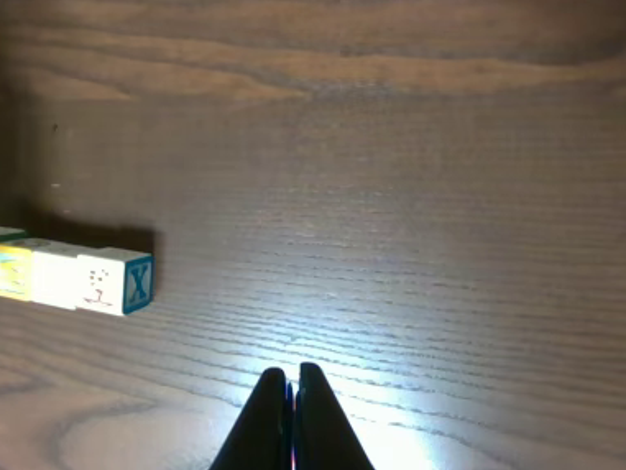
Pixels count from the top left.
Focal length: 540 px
I'm about to grab the white block located at (117, 268). How wide is it?
about 1.4 inches
I want to know how far the white block located at (117, 268) is from the camera.
about 11.2 inches
